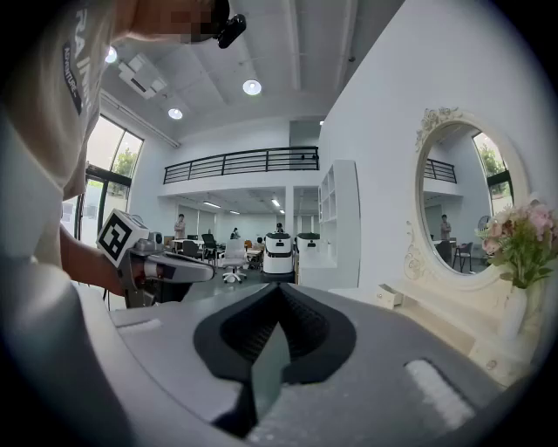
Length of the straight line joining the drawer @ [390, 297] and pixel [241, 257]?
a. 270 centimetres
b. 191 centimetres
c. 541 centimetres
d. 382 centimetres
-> a.
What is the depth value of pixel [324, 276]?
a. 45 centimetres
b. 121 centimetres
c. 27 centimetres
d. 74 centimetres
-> b.
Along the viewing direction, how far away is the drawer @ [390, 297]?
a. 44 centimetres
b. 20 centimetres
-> a.
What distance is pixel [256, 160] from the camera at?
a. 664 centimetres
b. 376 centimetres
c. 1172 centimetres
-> b.
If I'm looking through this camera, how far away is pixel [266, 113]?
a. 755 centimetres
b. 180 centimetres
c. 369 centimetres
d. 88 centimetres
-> c.
